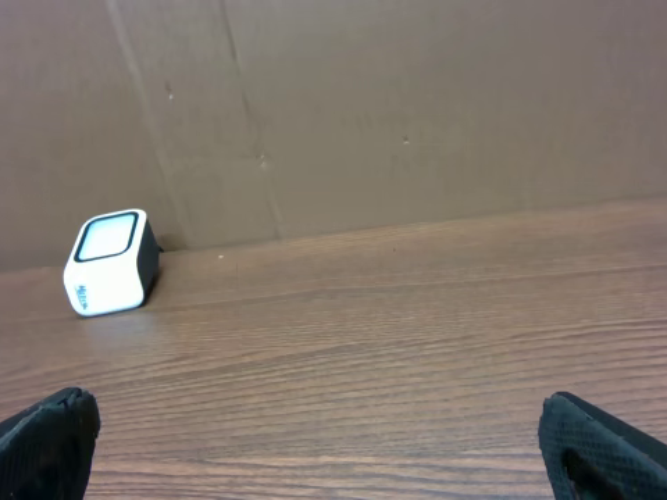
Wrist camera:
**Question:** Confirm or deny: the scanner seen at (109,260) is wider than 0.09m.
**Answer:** yes

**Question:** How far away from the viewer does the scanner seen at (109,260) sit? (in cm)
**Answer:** 53.2

